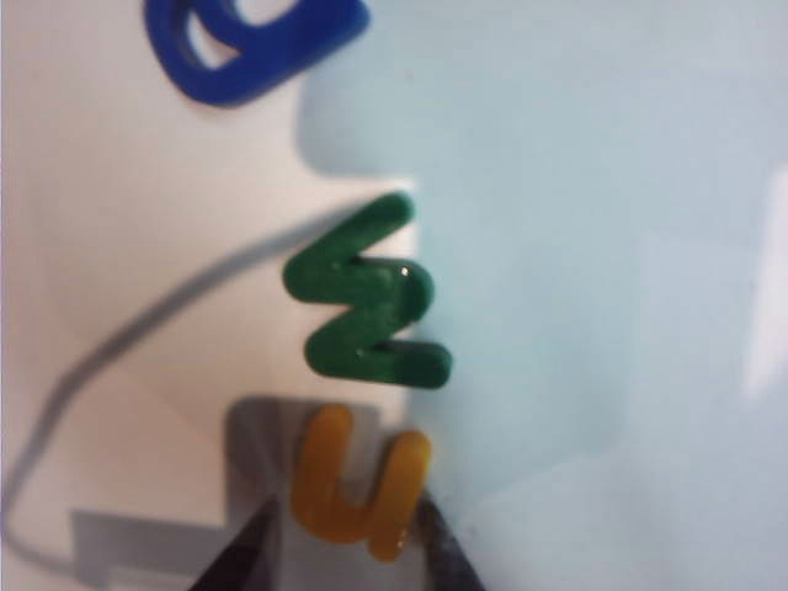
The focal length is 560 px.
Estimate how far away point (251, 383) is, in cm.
10.2
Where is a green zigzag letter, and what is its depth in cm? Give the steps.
Pixel: (387, 292)
Edge pixels: (342, 223), (384, 382)
Size in the image = sqrt((384 - 342)^2 + (382 - 223)^2) = 164 px
Real size: about 2.7 cm
Distance from the camera = focal length * real size / size in the image = 560 * 2.7 / 164 = 9.2 cm
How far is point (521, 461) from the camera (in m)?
0.097
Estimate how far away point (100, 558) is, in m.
0.117
